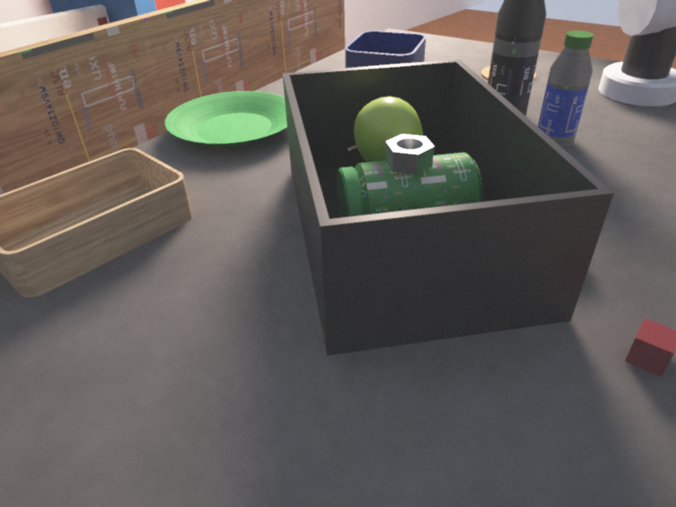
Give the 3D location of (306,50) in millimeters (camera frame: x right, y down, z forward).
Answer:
(-69, -442, 1142)

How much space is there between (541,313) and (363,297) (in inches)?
5.86

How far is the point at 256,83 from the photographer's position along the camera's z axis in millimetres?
1045

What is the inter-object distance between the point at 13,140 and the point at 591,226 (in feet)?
2.304

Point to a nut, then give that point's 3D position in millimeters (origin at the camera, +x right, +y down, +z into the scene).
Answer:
(409, 157), at (63, -85, 465)

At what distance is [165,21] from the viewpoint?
82.8 centimetres

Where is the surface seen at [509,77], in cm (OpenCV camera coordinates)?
(22.9, -23.6, 70.1)

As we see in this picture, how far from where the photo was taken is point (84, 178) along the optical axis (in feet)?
1.862

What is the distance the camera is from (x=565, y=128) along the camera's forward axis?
65.6cm

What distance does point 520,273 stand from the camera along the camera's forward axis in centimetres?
38.4

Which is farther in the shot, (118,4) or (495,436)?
(118,4)

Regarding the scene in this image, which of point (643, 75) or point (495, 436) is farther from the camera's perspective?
point (643, 75)

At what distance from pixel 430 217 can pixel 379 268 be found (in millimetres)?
50

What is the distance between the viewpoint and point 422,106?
609 millimetres

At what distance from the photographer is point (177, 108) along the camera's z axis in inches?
29.67

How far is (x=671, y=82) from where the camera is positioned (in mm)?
753

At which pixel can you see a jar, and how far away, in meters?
[406, 188], 0.478 meters

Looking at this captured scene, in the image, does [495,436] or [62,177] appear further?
[62,177]

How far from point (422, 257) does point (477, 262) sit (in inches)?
1.69
